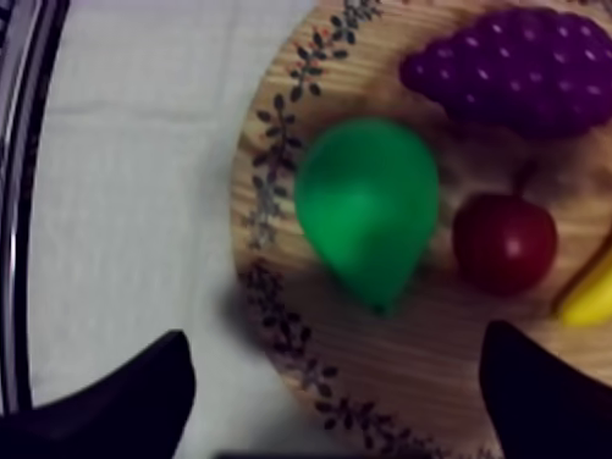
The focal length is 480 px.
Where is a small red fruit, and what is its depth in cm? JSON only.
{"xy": [503, 233], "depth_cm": 19.6}
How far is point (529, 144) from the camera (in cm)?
23.3
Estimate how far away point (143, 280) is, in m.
0.236
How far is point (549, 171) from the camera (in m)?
0.233
